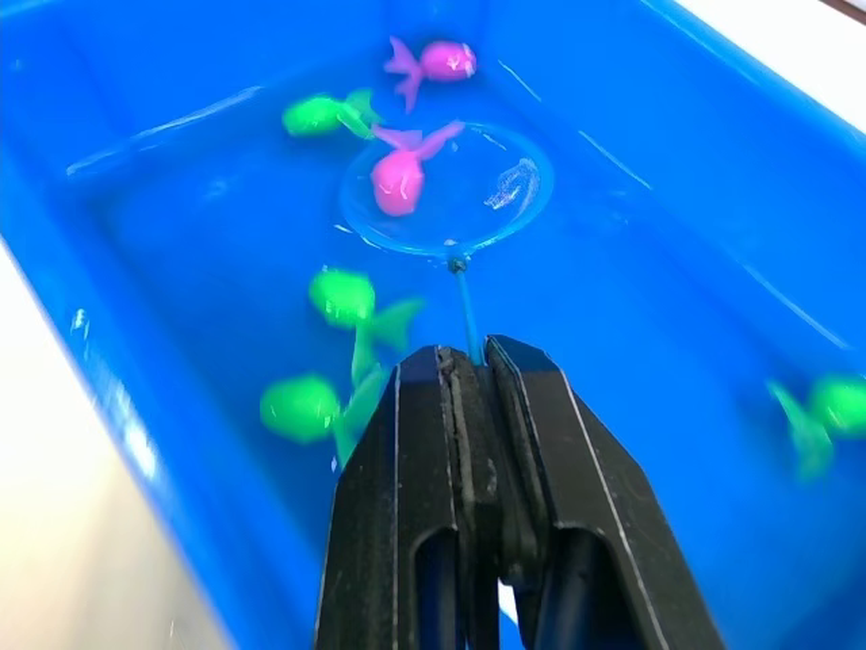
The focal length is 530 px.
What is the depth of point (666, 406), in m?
0.17
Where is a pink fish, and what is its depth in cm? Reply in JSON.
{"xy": [447, 61], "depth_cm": 21.7}
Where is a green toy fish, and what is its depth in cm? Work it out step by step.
Location: (834, 413)
Edge pixels: (817, 383), (825, 471)
Span in pixels = √((825 - 817)² + (471 - 383)²) = 88 px
Physical span ≈ 2.8 cm
Distance from the camera = focal length · physical span / span in pixels = 530 · 2.8 / 88 = 16.9 cm
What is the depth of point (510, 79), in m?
0.22
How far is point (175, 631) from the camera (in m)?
0.14
